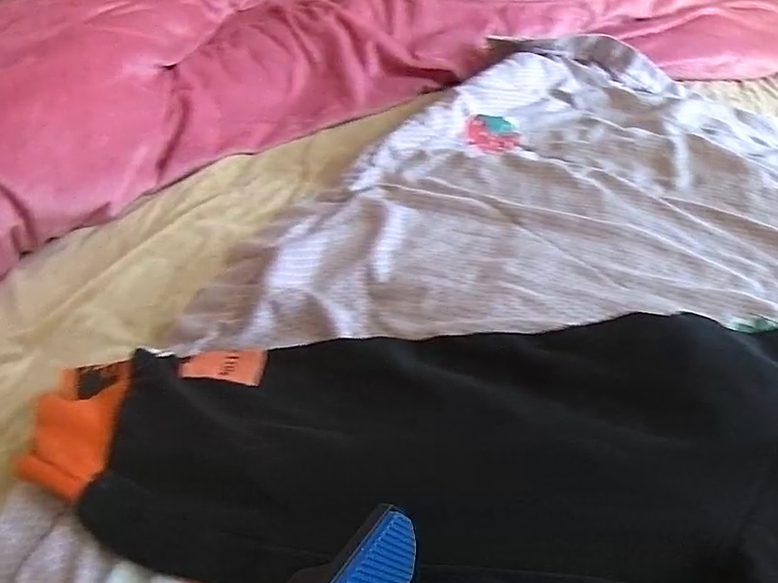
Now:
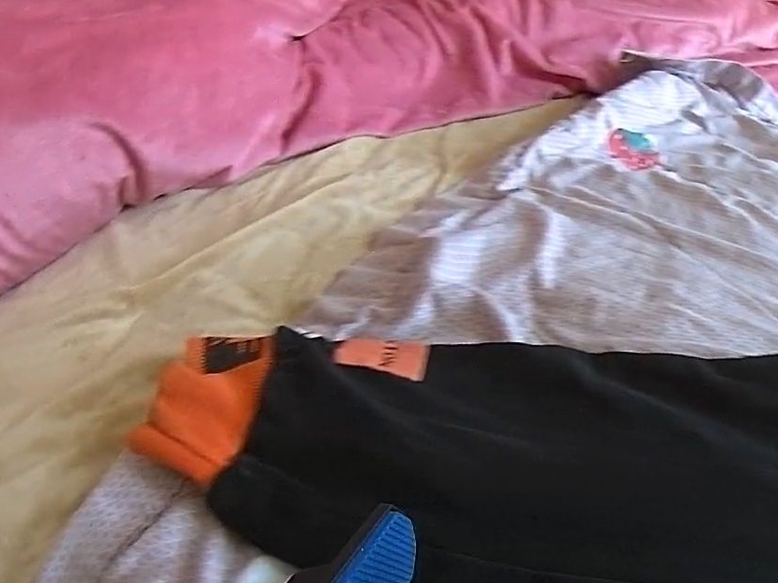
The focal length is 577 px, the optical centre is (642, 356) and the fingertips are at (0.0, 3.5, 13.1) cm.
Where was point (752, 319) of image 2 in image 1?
[589, 288]
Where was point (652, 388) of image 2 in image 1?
[470, 369]
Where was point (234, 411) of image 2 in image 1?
[97, 432]
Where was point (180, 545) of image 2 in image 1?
[62, 559]
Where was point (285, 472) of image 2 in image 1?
[135, 482]
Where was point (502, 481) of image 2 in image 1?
[315, 473]
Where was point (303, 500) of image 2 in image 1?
[147, 506]
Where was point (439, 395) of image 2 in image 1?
[271, 398]
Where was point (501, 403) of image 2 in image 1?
[324, 399]
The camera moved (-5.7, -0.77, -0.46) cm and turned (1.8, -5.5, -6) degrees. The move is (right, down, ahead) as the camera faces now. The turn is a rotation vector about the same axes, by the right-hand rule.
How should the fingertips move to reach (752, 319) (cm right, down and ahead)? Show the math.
Match in image 1: (589, 288)
Lens distortion: small
With the camera's turn undone = (589, 288) rotated by (-1.8, 5.5, 6) degrees = (651, 304)
Shift in x = 651 − 752 = -101 px
Pixels from centre = 651 − 642 = 9 px
Depth = (focal length × move right − pixels from centre × move ahead) ÷ shift = (577 × (-5.7) − 9 × (-0.46)) ÷ (-101) = (-3288.9 − (-4.14)) ÷ (-101) = -3284.76 ÷ (-101) = 32.5 cm
Right of the camera = (x − centre x) × depth ÷ focal length = (752 − 642) × 32.5 ÷ 577 = 6.2 cm
Down from the camera = (y − centre y) × depth ÷ focal length = (319 − 356) × 32.5 ÷ 577 = -2.1 cm
Offset = (right, down, depth) − fingertips = (6.2, -2.1, 32.5) − (0.0, 3.5, 13.1) = (6.2, -5.6, 19.4) cm
Between the fingers? no
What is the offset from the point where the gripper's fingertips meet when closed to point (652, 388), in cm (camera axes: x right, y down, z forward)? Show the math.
Match in image 1: (470, 369)
Lens distortion: small
With the camera's turn undone = (470, 369) rotated by (-1.8, 5.5, 6) degrees = (527, 372)
Shift in x = 527 − 652 = -125 px
Pixels from centre = 527 − 642 = -115 px
Depth = (focal length × move right − pixels from centre × move ahead) ÷ shift = (577 × (-5.7) − (-115) × (-0.46)) ÷ (-125) = (-3288.9 − 52.9) ÷ (-125) = -3341.8 ÷ (-125) = 26.7 cm
Right of the camera = (x − centre x) × depth ÷ focal length = (652 − 642) × 26.7 ÷ 577 = 0.5 cm
Down from the camera = (y − centre y) × depth ÷ focal length = (388 − 356) × 26.7 ÷ 577 = 1.5 cm
Offset = (right, down, depth) − fingertips = (0.5, 1.5, 26.7) − (0.0, 3.5, 13.1) = (0.5, -2.0, 13.6) cm
Between the fingers? no
